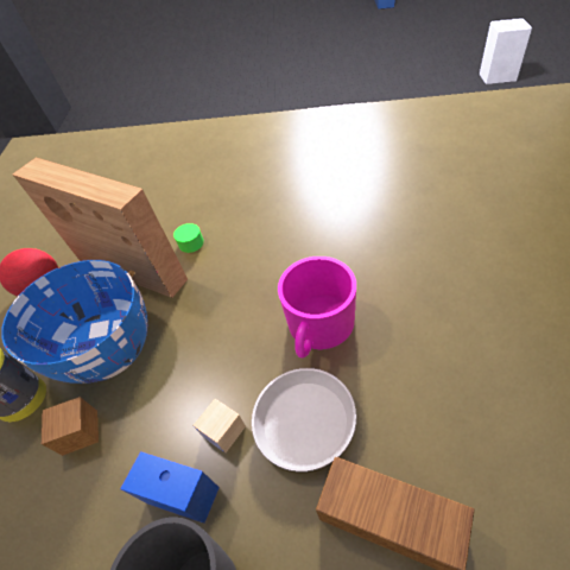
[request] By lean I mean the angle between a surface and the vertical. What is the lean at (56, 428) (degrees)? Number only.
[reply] 90
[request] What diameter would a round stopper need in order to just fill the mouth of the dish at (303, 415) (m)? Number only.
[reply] 0.102
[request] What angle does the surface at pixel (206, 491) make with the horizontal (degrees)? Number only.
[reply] 90
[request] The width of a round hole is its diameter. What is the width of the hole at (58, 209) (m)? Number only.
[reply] 0.039
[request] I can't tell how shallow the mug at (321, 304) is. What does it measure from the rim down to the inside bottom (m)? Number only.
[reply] 0.067
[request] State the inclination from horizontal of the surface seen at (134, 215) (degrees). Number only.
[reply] 90
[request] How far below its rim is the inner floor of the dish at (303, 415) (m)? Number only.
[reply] 0.017
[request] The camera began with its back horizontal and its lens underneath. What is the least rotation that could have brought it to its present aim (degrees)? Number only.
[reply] 39
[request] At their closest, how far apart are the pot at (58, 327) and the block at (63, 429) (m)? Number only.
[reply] 0.020
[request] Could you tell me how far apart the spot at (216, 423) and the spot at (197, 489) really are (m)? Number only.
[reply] 0.066
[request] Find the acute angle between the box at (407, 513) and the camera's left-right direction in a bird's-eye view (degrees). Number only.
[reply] 24
